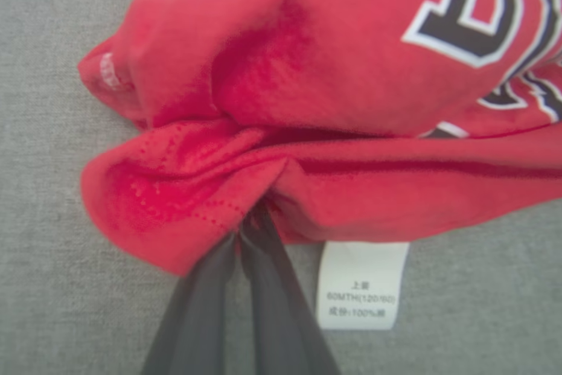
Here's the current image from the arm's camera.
**Question:** Suppose the photo fades out column by column, beginning on the right. Is the garment at pixel x=377, y=83 gone before the middle of the picture?
**Answer:** yes

**Question:** Which side of the photo is the garment at pixel x=377, y=83 not on, right or left?
**Answer:** left

